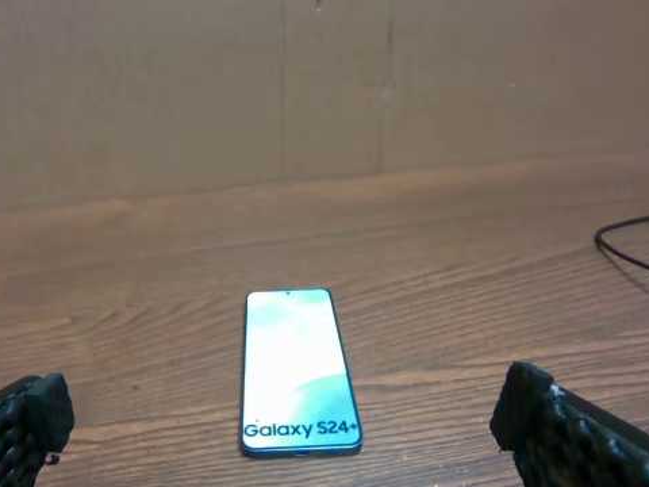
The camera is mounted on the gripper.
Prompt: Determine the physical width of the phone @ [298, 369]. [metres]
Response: 0.075 metres

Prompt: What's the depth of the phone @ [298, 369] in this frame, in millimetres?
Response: 316 millimetres

